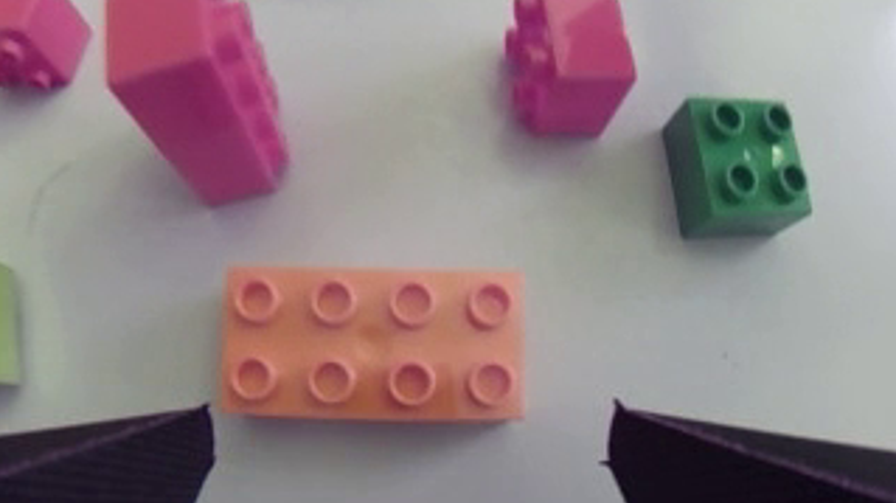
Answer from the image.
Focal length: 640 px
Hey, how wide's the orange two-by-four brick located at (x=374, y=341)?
30 mm
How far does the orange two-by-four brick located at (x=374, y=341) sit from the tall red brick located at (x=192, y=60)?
64 mm
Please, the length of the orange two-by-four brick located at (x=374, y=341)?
61 mm
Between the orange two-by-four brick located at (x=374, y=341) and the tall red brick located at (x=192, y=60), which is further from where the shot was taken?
The orange two-by-four brick
